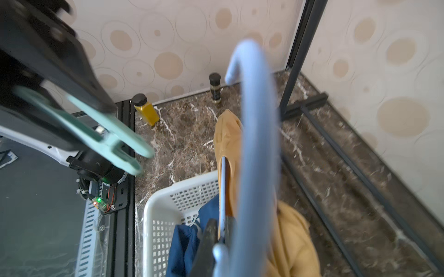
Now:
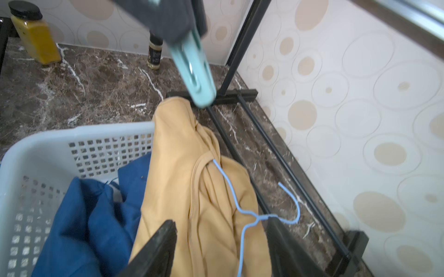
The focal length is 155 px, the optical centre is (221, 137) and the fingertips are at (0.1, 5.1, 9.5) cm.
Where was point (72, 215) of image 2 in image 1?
[176, 257]
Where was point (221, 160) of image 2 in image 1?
[277, 208]
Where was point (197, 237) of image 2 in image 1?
out of view
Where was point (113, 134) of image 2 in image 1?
[193, 185]
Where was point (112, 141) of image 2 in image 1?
[193, 189]
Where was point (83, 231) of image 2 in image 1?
[182, 267]
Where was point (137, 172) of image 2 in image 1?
[209, 213]
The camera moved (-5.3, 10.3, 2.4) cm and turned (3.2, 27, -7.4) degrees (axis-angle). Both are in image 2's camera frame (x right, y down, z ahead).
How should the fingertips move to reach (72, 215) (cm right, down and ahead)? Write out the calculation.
Match in image 1: (176, 257)
Lens distortion: small, but non-square pixels can throw off triangulation
Estimated depth ≈ 14.8 cm
Right of the camera ≈ -14.2 cm
Down from the camera ≈ 7.0 cm
Offset = (right, down, depth) - fingertips = (-14.2, 7.0, 14.8) - (0.1, 5.1, 9.5) = (-14.3, 1.9, 5.3) cm
Would the fingertips close on that exact spot? no
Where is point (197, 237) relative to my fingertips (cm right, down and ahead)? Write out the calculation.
Match in image 1: out of view, so can't triangulate
Estimated depth ≈ 16.5 cm
Right of the camera ≈ -2.6 cm
Down from the camera ≈ 9.9 cm
Offset = (right, down, depth) - fingertips = (-2.6, 9.9, 16.5) - (0.1, 5.1, 9.5) = (-2.7, 4.8, 7.0) cm
Would the fingertips close on that exact spot? no
